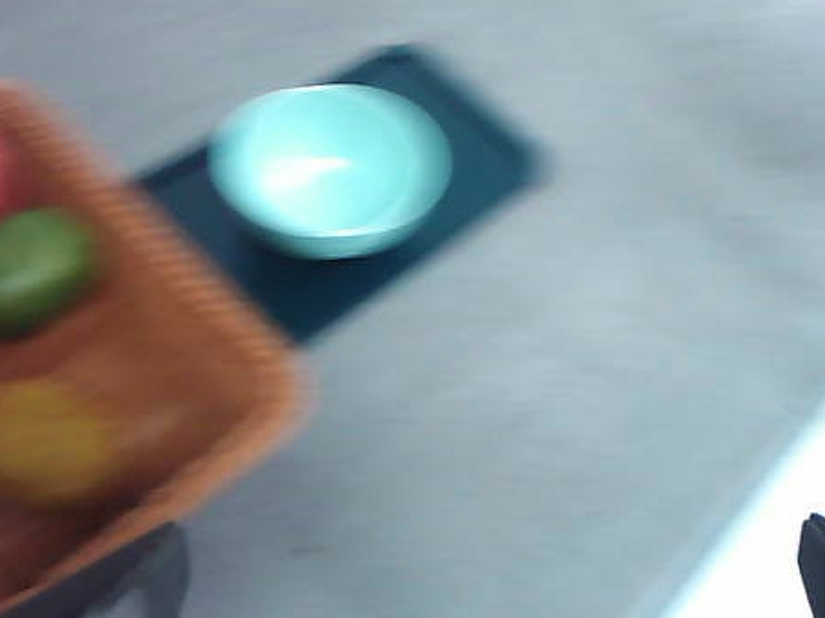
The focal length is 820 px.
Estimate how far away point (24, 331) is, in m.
0.44
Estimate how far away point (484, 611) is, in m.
0.44
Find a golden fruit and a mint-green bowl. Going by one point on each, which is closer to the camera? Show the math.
Golden fruit: at (39, 437), depth ≈ 38.5 cm
Mint-green bowl: at (333, 169), depth ≈ 56.3 cm
Compare the depths: 38.5 < 56.3
Closer to the camera: golden fruit
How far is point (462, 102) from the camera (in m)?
0.63
